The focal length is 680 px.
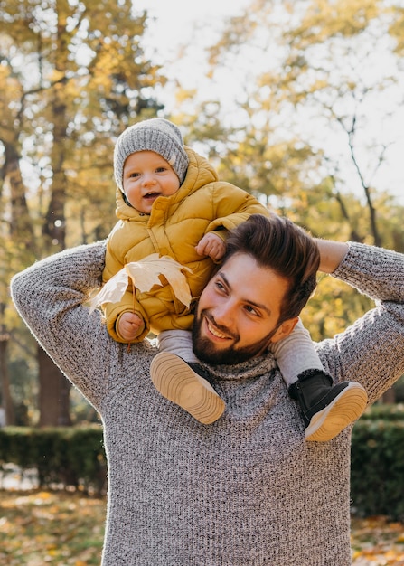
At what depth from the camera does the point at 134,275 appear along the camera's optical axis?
2184mm

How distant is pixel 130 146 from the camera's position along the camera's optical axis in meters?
2.46

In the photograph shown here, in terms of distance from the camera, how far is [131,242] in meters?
2.39

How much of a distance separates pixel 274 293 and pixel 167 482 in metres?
0.68

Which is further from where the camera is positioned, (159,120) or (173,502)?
(159,120)

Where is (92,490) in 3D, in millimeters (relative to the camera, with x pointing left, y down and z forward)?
(2013, 3818, 12547)

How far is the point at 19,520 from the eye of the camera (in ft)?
31.9

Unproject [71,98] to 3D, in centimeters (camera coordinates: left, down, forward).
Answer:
(198, -282, 1038)

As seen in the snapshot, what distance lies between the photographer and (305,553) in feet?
7.14

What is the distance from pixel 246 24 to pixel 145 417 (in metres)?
13.0

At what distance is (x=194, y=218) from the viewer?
2.36 m

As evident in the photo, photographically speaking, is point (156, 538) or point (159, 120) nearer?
point (156, 538)

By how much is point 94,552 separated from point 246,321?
6122 millimetres

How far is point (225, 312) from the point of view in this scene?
6.87 feet

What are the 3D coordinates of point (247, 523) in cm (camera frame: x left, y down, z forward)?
(-14, 74, 209)

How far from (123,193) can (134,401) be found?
81 cm

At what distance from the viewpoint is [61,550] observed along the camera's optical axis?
7719 mm

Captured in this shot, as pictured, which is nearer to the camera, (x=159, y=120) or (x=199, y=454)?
(x=199, y=454)

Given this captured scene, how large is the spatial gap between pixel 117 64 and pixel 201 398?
310 inches

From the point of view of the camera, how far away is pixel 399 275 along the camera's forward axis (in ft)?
7.84

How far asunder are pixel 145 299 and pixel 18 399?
33544 millimetres
